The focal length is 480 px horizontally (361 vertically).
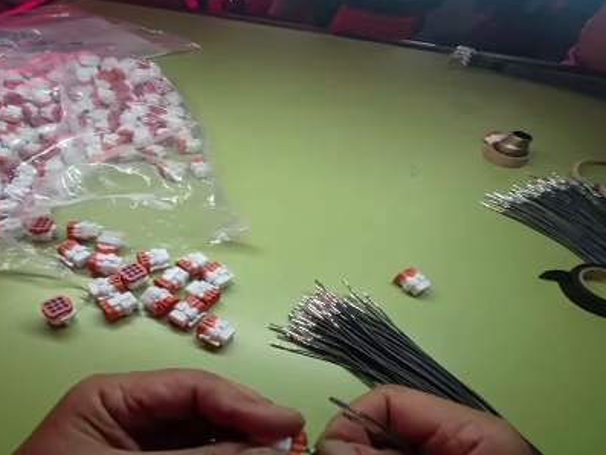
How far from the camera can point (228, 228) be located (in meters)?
0.366

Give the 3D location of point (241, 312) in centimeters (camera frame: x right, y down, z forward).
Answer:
(-4.4, 7.8, 33.6)

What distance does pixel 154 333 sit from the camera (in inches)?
12.25

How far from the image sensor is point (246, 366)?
30.9cm

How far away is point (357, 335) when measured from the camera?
32.8 centimetres

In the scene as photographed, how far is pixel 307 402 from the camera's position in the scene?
29.3 cm

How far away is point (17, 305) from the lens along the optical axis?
0.297m

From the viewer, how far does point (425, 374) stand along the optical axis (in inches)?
12.43

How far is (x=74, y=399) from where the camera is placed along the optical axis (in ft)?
0.601

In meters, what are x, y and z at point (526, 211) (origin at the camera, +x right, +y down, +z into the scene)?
(0.206, -0.022, 0.478)

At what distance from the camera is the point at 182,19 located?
0.793 meters
